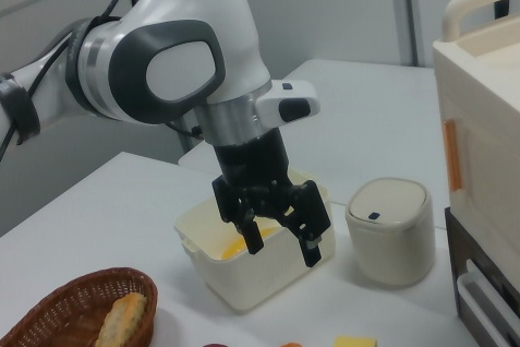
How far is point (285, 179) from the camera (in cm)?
72.0
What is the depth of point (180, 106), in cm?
61.0
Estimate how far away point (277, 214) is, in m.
0.728
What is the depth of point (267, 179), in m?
0.706
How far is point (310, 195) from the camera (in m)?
0.706
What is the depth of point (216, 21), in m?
0.626
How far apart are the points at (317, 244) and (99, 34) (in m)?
0.321
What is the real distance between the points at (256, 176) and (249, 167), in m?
0.013
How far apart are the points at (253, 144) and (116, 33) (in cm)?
18.2
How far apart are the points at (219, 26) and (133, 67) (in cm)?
10.0
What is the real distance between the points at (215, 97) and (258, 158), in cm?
8.1
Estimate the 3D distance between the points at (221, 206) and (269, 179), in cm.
11.3
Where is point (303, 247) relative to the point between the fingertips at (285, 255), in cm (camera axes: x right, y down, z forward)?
2.1, -1.5, -5.1
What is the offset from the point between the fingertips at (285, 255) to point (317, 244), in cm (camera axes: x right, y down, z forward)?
3.7, -1.7, -4.6
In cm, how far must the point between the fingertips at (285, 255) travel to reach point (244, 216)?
7.0
